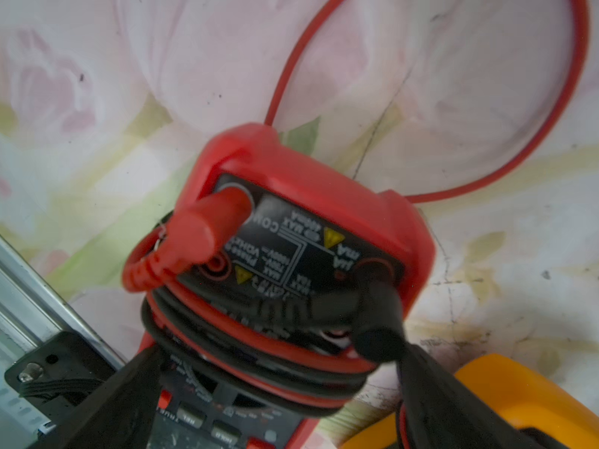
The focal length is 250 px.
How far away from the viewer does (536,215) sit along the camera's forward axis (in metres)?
0.12

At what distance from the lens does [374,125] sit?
0.11 m

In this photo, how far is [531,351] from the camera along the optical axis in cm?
14.8

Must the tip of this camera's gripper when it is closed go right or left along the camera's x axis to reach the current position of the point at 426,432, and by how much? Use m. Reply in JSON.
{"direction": "right", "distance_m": 0.048}

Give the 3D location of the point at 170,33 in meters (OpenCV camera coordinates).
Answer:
(-0.053, -0.073, 0.098)

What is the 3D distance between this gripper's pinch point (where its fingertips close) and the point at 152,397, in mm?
47

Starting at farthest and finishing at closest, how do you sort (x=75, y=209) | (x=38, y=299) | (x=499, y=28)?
(x=38, y=299) > (x=75, y=209) > (x=499, y=28)

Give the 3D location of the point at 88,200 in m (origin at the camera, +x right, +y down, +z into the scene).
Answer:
(-0.112, -0.012, 0.126)

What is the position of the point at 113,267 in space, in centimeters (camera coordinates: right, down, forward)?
(-10.9, 2.3, 14.0)

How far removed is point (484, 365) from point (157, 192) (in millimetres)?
180

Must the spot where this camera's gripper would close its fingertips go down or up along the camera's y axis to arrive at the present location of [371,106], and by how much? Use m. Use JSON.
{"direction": "up", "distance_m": 0.094}

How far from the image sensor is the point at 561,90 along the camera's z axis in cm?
10.2

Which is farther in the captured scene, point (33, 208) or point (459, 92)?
point (33, 208)

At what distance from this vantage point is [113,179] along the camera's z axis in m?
0.12

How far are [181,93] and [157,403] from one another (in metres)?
0.12

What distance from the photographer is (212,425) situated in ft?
0.32

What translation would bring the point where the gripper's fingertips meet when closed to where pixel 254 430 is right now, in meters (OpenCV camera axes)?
(-0.011, 0.027, 0.003)

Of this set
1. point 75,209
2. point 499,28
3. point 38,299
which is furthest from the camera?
point 38,299

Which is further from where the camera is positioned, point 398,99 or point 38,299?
point 38,299

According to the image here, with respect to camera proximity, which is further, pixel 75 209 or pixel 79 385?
pixel 79 385

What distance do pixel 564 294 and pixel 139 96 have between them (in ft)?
0.72

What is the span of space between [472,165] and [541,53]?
4.1cm

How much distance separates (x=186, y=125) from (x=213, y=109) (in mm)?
15

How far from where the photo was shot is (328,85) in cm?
10.3

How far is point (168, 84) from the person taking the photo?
105mm

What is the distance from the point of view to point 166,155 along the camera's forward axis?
0.380 ft

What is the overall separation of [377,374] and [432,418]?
8.1 centimetres
